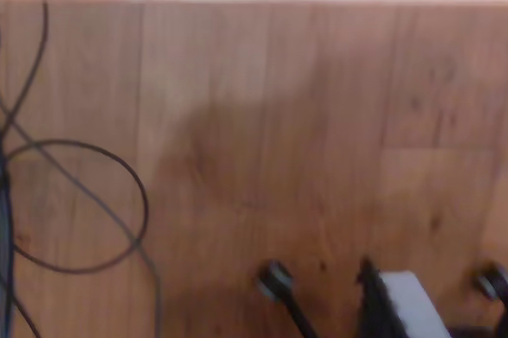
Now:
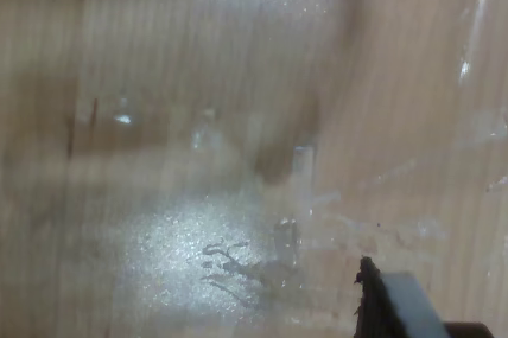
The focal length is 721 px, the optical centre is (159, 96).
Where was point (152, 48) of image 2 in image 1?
out of view
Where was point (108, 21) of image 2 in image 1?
out of view
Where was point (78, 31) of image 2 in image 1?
out of view
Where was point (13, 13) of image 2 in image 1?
out of view
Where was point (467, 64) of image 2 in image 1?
out of view
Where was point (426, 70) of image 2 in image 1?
out of view
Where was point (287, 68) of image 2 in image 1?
out of view
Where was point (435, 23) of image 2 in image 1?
out of view
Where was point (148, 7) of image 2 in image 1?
out of view
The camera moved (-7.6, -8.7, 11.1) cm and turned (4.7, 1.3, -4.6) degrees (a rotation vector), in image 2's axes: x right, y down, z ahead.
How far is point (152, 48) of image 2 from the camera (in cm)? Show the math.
In image 1: out of view, so can't triangulate
Depth ~ 16.5 cm
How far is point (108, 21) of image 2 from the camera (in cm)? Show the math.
In image 1: out of view, so can't triangulate
Depth ~ 16.3 cm
